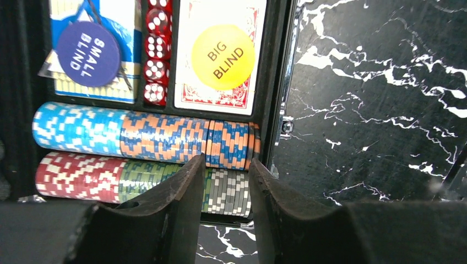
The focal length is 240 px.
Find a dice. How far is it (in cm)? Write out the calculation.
Position in the image: (158, 16)
Edge pixels: (146, 21), (171, 22)
Span in pixels = sqrt((171 - 146)^2 + (22 - 21)^2) = 25 px
Physical span: about 1.9 cm
Depth = focal length * physical span / span in pixels = 240 * 1.9 / 25 = 18.2 cm
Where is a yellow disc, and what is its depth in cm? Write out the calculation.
Position in the image: (222, 52)
Edge pixels: (223, 25), (223, 89)
Span in pixels = 89 - 25 = 64 px
Physical span: about 4.7 cm
Depth = focal length * physical span / span in pixels = 240 * 4.7 / 64 = 17.6 cm
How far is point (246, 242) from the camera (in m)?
0.264
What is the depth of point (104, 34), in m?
0.172
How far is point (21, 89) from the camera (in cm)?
18.0
